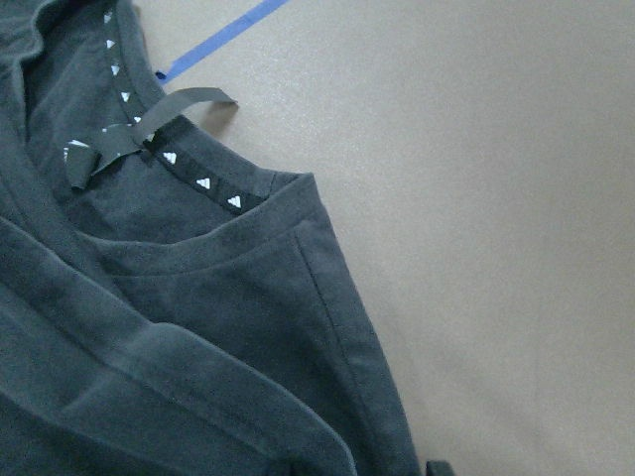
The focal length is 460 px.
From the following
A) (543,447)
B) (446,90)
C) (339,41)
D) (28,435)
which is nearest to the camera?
(543,447)

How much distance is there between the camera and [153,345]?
0.173 metres

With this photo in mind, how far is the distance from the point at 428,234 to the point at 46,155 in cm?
19.1

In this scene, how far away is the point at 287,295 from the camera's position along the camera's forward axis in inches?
7.01

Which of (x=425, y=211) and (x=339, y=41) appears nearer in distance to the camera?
(x=425, y=211)

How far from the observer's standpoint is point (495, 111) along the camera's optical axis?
8.00 inches

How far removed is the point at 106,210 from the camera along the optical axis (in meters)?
0.212

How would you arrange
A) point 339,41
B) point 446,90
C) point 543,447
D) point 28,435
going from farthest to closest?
1. point 339,41
2. point 446,90
3. point 28,435
4. point 543,447

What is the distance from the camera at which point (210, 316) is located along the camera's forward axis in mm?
184

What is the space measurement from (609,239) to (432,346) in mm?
79

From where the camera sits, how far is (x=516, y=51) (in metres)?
0.214

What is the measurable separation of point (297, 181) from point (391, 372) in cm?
8.3

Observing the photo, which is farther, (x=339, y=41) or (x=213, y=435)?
(x=339, y=41)

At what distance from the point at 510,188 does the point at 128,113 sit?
0.185 metres

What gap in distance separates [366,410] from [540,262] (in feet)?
0.283

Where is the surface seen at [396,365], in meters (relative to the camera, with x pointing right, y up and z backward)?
(0.029, -0.048, -0.170)

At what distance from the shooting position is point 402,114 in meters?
0.210

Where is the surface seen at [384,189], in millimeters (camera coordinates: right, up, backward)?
(28, 20, -198)

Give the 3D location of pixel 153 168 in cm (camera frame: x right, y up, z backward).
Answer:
(-7.8, 3.2, -21.6)

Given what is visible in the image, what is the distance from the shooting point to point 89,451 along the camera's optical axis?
168 millimetres

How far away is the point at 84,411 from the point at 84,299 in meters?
0.042

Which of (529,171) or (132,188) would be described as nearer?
(529,171)

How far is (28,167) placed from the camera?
216 mm
